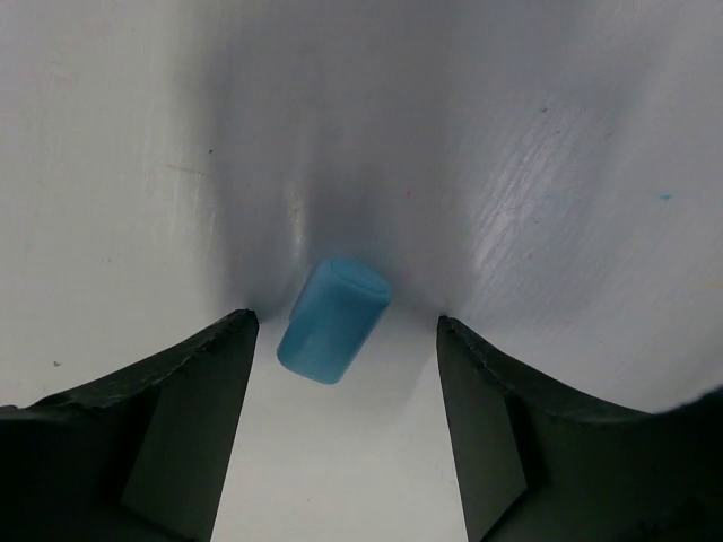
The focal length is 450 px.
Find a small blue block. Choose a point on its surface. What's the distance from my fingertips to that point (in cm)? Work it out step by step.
Where the fingertips would meet: at (343, 324), depth ≈ 14.9 cm
Small blue block: at (342, 302), depth ≈ 12.8 cm
Forward = object depth − fingertip depth = 12.8 − 14.9 = -2.1 cm
Right of the fingertips ≈ 0.1 cm
Down from the fingertips ≈ -0.9 cm
Straight-line distance = √(forward² + right² + down²) = √((-2.1)² + 0.1² + (-0.9)²) = 2.3 cm
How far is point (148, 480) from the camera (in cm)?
7.8
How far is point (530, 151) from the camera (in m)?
0.121
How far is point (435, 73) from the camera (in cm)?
11.1
